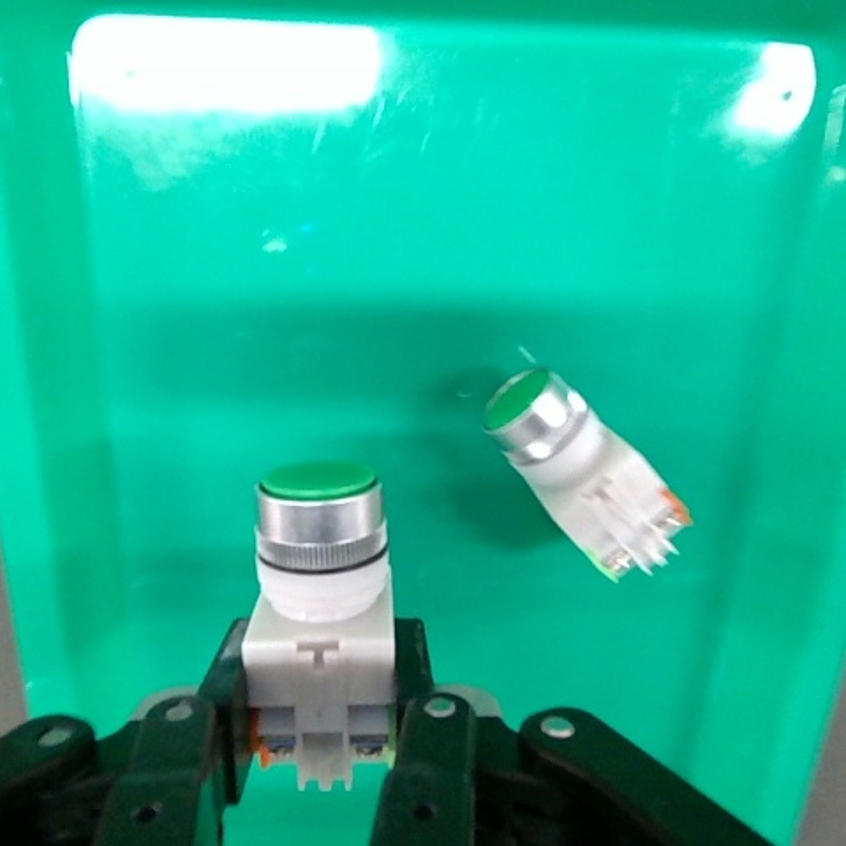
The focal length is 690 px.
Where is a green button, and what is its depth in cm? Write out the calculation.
Pixel: (314, 480)
Edges: (263, 481), (374, 481)
Size in the image = 374 - 263 = 111 px
Real size ≈ 2.3 cm
Depth = focal length · real size / size in the image = 690 · 2.3 / 111 = 14.3 cm
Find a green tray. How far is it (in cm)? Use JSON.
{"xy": [263, 237], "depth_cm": 20.0}
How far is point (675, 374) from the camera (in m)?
0.221
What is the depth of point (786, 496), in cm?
22.5
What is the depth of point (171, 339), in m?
0.208
